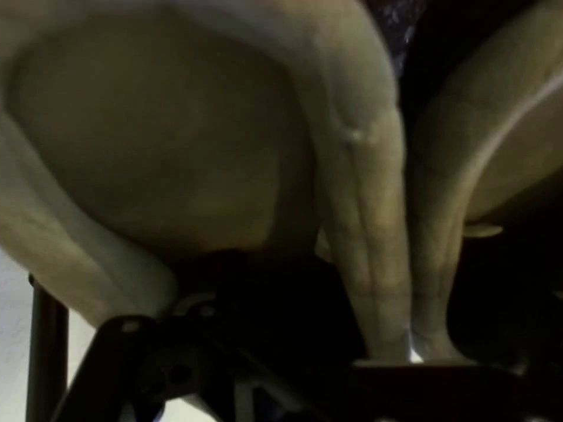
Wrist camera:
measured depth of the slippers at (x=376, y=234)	11 cm
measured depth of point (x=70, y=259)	11 cm
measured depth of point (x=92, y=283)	12 cm
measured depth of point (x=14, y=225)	11 cm
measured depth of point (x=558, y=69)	9 cm
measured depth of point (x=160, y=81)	10 cm
